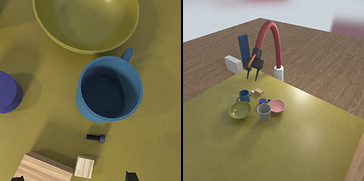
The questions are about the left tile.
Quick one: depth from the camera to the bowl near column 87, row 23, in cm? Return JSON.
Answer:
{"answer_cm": 27.8}
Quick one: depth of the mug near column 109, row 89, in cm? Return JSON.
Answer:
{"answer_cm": 25.8}
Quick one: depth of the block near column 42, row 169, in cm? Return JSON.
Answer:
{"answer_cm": 20.1}
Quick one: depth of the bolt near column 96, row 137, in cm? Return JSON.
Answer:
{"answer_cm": 23.4}
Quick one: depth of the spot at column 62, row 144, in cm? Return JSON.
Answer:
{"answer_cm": 23.6}
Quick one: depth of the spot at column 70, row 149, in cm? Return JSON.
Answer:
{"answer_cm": 23.6}
